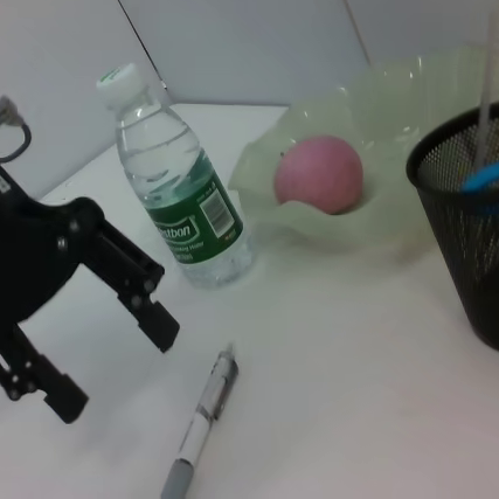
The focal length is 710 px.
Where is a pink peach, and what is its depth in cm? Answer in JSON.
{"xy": [318, 172], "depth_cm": 51.4}
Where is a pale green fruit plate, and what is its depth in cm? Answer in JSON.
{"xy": [394, 103], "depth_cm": 58.2}
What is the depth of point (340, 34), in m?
0.64
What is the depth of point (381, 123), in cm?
58.9
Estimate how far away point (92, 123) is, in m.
0.95
